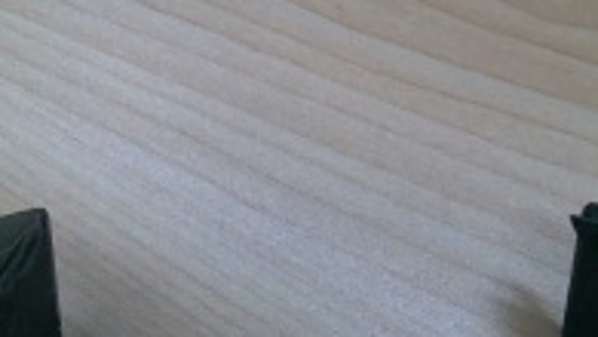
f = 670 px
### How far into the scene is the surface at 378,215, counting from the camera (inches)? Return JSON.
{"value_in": 4.5}

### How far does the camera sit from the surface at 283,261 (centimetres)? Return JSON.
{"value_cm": 10.9}

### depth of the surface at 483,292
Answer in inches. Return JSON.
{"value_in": 4.3}

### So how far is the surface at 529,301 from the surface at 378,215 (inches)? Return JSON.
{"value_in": 1.1}

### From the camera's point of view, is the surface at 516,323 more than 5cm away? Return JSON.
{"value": true}

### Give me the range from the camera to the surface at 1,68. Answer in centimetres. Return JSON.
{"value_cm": 12.6}

